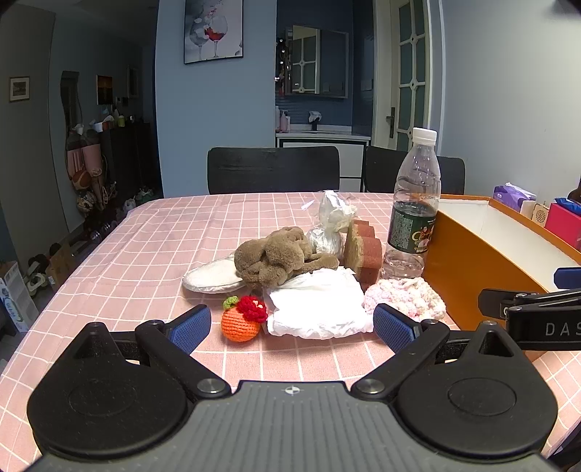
Does nudging the plastic bottle at pixel (418, 186) on its right side, as the camera sees it, move it closer or farther, relative to the crocheted orange ball?
A. closer B. farther
A.
If this photo were flipped vertically, top to bottom, would the crocheted orange ball be on the left or right side of the plastic bottle at pixel (418, 186)?
A. left B. right
A.
After setting the jaws for the white cloth at pixel (321, 304) and then reaching for the crocheted orange ball, is the jaw gap too wide or too narrow?
A. too wide B. too narrow
A.
For a close-range photo scan at the same distance, which of the white cloth at pixel (321, 304) or the crocheted orange ball would take more shots to cover completely?
A. the crocheted orange ball B. the white cloth
B.
